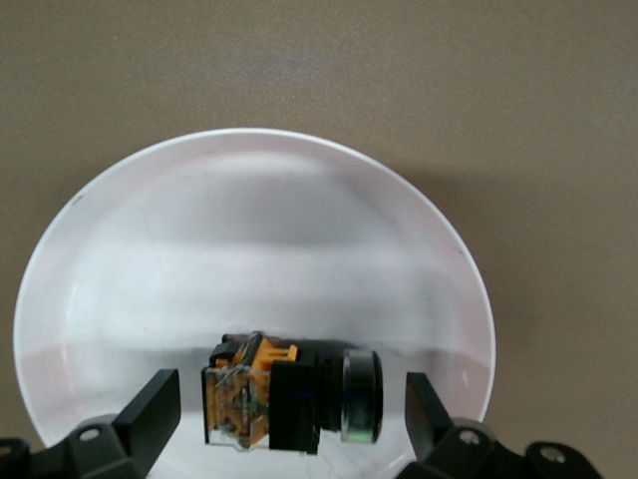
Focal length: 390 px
From the look of it, the orange switch at column 264, row 394 is 14.1 centimeters from the camera.
From the look of it, the surface at column 495, row 263 is 16.0 centimeters from the camera.
From the look of it, the surface at column 197, row 53 is 14.1 centimeters from the camera.
From the look of it, the surface at column 423, row 370 is 16.6 centimeters from the camera.
From the look of it, the surface at column 543, row 293 is 16.3 centimeters from the camera.
From the look of it, the surface at column 514, row 100 is 14.5 centimeters from the camera.
